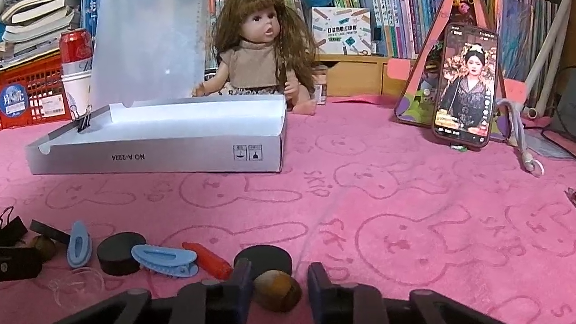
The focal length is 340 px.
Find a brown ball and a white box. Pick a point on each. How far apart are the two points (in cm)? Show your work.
Brown ball: pixel (279, 292), depth ≈ 15.7 cm
White box: pixel (206, 138), depth ≈ 30.6 cm
Difference in the image plane ≈ 11.6 cm
Depth difference = 30.6 − 15.7 = 14.9 cm
Distance = √(difference in the image plane² + depth difference²) = √(11.6² + 14.9²) = 18.9 cm
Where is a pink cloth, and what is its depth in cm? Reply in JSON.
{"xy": [397, 212], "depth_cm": 24.9}
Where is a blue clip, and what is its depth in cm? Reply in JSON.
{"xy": [79, 245], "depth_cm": 19.2}
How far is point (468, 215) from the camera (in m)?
0.240
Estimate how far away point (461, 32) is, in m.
0.381
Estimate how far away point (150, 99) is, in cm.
57.2
